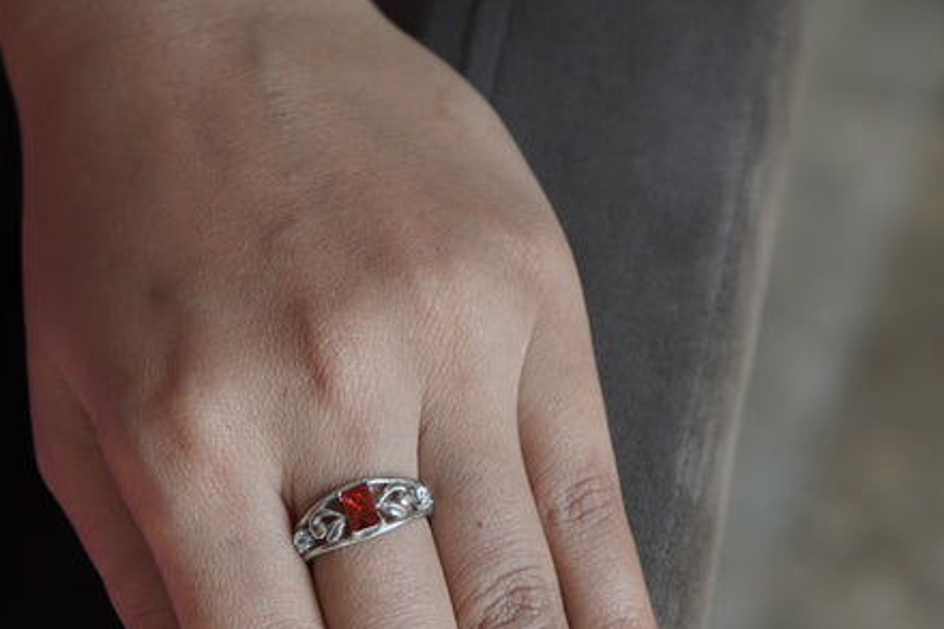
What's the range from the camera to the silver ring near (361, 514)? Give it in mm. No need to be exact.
279 millimeters
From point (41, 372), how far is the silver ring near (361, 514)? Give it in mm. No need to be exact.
58 millimeters
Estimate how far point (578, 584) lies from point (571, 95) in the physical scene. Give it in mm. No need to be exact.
83 millimeters
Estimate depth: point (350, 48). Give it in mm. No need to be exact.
303 millimeters
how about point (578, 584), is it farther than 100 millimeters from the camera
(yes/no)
yes
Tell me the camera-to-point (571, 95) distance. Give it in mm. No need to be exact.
319 millimeters
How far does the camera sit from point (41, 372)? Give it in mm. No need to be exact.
301 millimeters
